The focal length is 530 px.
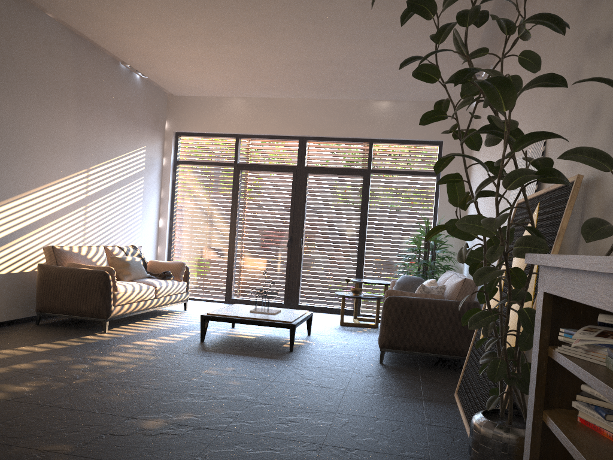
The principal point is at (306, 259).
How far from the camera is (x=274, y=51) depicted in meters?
6.41

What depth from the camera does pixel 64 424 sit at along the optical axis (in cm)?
307

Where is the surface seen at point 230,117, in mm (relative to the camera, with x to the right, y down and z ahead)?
(-1293, -2405, 8977)

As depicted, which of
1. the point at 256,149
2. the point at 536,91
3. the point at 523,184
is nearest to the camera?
the point at 523,184

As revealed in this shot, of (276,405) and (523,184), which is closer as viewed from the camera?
(523,184)

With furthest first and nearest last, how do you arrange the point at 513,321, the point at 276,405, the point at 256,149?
the point at 256,149 → the point at 276,405 → the point at 513,321

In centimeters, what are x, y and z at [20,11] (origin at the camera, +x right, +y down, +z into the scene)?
(-306, -265, 567)

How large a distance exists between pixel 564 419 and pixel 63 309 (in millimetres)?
5402

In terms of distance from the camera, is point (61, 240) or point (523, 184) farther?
point (61, 240)

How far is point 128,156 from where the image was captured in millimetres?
8057

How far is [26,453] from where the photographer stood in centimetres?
265

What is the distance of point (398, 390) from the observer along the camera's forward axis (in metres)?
4.32

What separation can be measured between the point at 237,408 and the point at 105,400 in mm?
885

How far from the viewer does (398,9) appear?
503 cm

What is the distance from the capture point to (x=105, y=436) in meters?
2.94

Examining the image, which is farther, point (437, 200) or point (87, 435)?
point (437, 200)

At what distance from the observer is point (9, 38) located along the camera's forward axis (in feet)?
18.2

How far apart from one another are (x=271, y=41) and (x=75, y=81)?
102 inches

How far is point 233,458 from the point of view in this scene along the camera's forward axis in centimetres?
277

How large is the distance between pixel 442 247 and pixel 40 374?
18.4 feet

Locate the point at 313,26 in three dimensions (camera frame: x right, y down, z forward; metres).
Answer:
(0.07, -2.45, 5.57)

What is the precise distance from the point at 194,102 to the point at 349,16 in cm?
448

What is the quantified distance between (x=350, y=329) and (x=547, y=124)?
4.19m
